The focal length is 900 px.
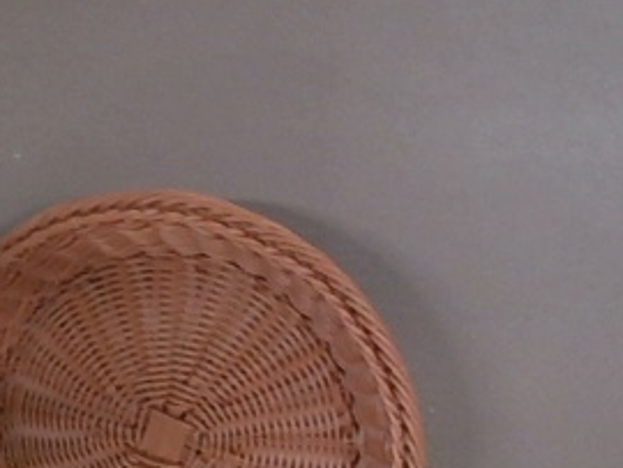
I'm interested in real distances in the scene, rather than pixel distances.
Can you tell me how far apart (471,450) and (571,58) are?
0.220 m

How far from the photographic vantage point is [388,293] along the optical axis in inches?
20.20

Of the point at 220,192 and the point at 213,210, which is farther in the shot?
the point at 220,192

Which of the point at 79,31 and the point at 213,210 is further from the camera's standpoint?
the point at 79,31

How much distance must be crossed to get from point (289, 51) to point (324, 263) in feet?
0.416

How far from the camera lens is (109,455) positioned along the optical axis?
0.523 metres

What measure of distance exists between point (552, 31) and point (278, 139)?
0.504 ft

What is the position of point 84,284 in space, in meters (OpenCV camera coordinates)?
(-0.135, 0.030, 0.519)

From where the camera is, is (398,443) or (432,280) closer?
(398,443)

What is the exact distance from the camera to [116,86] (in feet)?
1.698

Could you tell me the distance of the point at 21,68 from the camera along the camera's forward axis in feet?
1.712

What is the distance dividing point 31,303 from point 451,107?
0.264 metres

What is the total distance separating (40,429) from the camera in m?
0.528

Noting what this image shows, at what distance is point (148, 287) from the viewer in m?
0.512

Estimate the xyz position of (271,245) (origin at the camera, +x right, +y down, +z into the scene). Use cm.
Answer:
(-2.1, 0.6, 46.2)

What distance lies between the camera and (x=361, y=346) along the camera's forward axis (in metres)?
0.459

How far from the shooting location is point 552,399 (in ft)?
1.673

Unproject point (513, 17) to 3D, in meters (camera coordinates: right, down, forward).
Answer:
(0.104, -0.112, 0.496)

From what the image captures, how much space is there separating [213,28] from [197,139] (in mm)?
62

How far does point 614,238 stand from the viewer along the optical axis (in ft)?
1.641

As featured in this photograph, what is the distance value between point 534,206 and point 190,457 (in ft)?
0.789
